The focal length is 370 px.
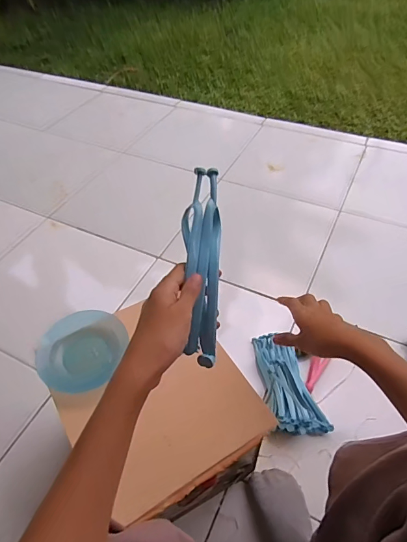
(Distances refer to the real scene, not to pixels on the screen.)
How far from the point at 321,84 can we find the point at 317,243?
52.51 inches

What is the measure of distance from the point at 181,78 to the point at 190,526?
7.066ft

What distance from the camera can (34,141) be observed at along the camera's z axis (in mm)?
1429

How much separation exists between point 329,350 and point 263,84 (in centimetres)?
203.3

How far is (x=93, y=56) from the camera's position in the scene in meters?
2.290

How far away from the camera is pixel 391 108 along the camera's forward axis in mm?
1907

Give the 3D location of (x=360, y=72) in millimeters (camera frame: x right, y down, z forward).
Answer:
(888, -1124, 2096)

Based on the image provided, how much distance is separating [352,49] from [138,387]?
2673 mm

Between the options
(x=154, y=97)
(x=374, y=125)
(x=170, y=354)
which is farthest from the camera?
(x=374, y=125)

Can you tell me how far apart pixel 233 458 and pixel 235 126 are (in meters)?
1.282

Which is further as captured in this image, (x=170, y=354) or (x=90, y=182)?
(x=90, y=182)

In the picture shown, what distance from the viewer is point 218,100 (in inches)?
78.24

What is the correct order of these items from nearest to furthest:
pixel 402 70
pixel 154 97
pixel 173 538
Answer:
pixel 173 538
pixel 154 97
pixel 402 70

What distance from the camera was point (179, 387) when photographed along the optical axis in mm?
509

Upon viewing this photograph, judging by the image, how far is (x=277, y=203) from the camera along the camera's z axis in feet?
3.907

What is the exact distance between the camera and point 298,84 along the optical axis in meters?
2.029

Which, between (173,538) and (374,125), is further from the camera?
(374,125)

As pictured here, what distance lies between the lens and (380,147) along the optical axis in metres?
1.237

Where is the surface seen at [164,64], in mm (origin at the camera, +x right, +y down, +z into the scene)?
(-231, -1234, 2208)

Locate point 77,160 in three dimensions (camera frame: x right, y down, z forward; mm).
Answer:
(-437, -380, 1279)

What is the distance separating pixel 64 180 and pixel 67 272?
13.04 inches

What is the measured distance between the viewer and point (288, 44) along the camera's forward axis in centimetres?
240.9

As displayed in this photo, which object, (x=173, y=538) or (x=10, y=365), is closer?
(x=173, y=538)
